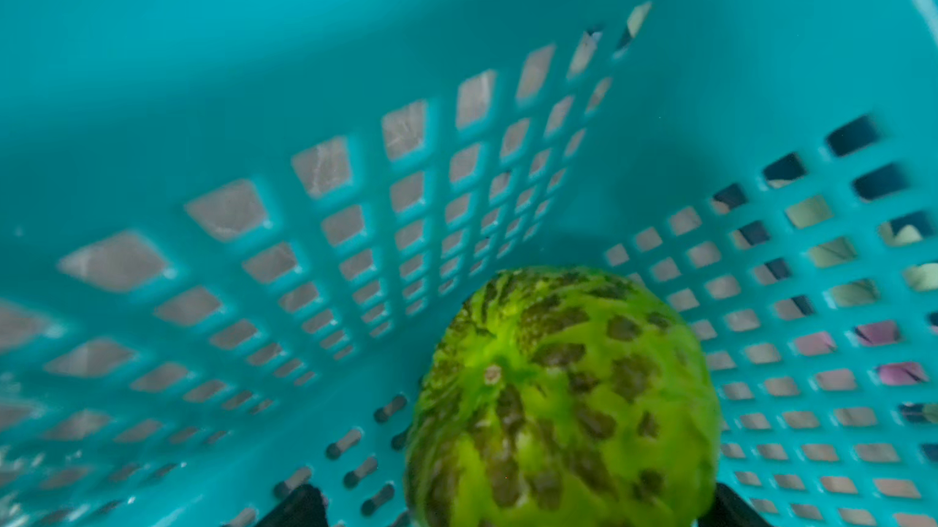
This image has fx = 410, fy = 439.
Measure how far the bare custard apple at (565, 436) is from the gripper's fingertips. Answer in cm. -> approximately 3.2 cm
